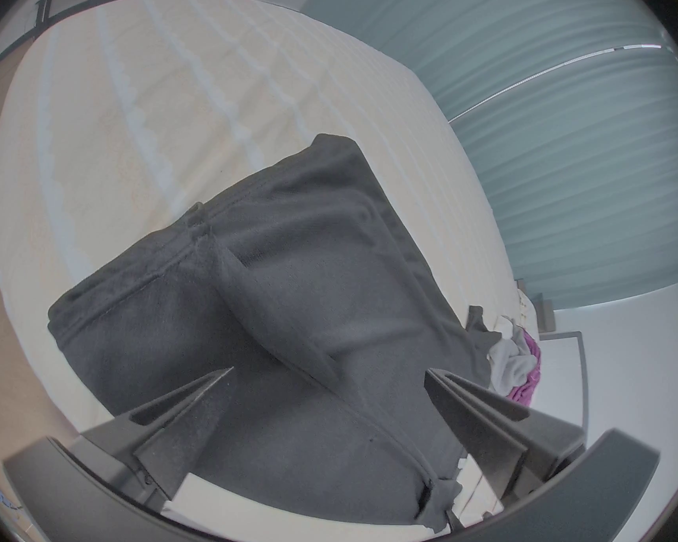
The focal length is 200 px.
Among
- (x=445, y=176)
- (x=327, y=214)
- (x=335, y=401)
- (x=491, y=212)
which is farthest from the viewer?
(x=491, y=212)

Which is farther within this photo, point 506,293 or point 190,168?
point 506,293

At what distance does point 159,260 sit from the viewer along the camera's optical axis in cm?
8.8

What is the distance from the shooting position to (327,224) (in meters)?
0.18

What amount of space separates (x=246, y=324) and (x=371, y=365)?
121 mm

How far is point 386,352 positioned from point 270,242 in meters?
0.15

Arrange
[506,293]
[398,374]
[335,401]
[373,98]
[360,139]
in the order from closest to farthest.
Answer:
[335,401]
[398,374]
[360,139]
[373,98]
[506,293]

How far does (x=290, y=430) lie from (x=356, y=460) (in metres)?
0.08

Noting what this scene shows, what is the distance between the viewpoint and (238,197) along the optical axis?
0.435ft

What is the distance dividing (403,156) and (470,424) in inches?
15.13

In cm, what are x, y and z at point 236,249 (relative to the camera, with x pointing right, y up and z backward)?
(-6.6, 1.4, -12.3)

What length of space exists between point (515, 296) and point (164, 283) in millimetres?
1530

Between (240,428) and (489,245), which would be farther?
(489,245)

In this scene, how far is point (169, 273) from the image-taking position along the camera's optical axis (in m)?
0.09

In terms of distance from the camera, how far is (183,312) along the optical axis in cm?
9.3

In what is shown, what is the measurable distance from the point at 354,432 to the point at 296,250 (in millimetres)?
162

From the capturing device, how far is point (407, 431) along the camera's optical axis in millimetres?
190

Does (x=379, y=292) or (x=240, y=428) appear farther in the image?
(x=379, y=292)

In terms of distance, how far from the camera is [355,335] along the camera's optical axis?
0.570ft

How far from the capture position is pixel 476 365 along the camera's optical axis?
34.5 cm

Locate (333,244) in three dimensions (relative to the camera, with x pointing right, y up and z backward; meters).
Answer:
(-0.005, 0.023, -0.178)

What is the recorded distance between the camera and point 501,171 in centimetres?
104.5

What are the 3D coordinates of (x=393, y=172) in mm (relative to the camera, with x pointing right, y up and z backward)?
(84, 150, -289)
